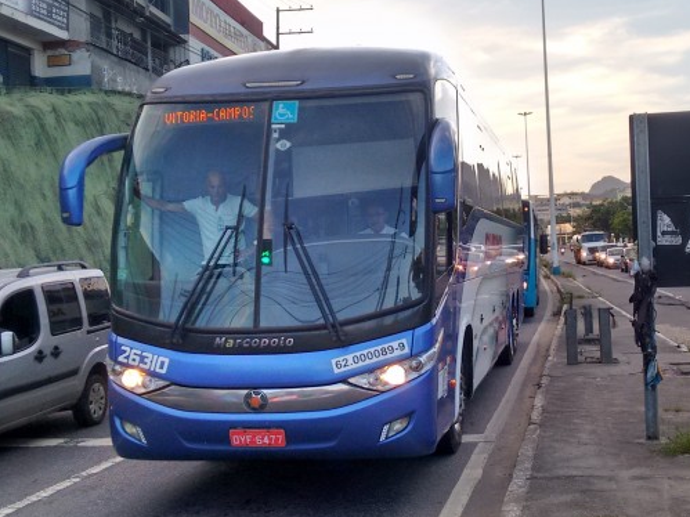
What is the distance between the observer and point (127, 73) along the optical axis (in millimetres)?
46512

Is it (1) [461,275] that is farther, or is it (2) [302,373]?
(1) [461,275]

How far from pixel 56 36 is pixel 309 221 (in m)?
35.6

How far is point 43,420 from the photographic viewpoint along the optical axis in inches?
486

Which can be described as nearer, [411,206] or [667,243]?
[411,206]

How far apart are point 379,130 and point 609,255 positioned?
65.7 metres

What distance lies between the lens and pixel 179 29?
177 ft

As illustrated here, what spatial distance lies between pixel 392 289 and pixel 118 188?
7.68 feet

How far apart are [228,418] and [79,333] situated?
5.23 m

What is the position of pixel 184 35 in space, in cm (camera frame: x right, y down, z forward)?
(-902, -1255, 5470)

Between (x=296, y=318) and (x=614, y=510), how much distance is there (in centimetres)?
251

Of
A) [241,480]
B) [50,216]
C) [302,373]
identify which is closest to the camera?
[302,373]

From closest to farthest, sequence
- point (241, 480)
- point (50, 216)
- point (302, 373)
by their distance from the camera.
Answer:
point (302, 373), point (241, 480), point (50, 216)

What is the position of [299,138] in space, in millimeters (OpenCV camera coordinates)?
(-343, -898, 7330)

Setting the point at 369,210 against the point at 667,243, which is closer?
the point at 369,210

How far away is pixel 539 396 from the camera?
12.2 metres

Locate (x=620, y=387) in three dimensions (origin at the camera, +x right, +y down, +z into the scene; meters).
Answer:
(3.53, 1.66, 12.64)

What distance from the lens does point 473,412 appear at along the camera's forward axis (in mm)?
11835

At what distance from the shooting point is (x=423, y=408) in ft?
23.0

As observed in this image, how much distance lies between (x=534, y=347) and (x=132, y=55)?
34.5 m

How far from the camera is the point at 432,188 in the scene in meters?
7.18

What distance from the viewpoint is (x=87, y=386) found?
11.5 meters

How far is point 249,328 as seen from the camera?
6.83 metres
